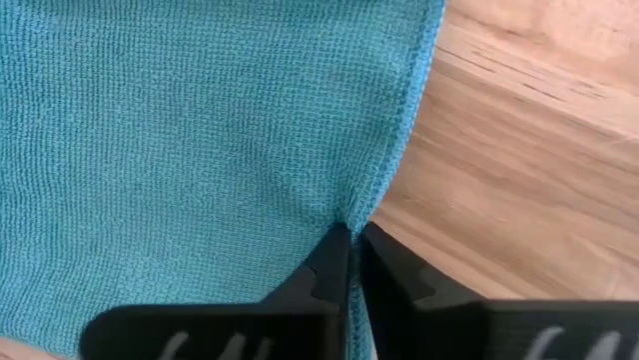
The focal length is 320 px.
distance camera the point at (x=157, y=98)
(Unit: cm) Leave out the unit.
10.6
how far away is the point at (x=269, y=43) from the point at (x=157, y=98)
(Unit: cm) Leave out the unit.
4.2
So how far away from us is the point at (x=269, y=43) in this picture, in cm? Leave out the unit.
9.8
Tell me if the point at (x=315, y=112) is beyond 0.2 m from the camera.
Nope.
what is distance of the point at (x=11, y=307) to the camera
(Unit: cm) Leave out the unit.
12.3
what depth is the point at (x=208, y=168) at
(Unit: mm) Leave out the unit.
108
